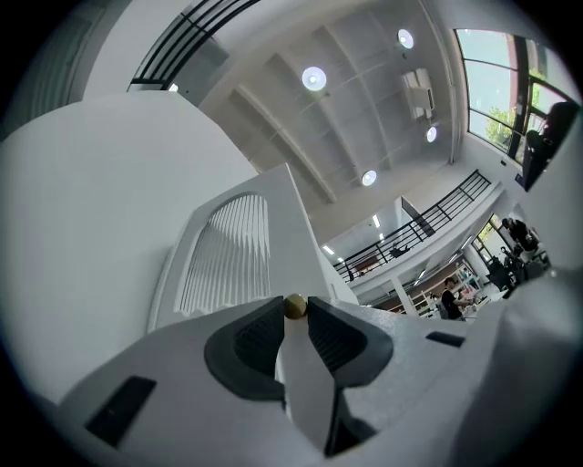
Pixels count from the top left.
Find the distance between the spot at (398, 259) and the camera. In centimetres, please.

About 357.6 cm.

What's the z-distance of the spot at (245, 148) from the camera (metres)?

3.740 m.

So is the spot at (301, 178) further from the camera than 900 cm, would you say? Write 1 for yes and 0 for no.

0

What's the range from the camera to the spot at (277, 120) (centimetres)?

I'd say 331.9 cm.

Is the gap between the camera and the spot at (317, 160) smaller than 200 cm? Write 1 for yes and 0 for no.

0

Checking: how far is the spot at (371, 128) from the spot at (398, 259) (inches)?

My estimate is 171.8 in.

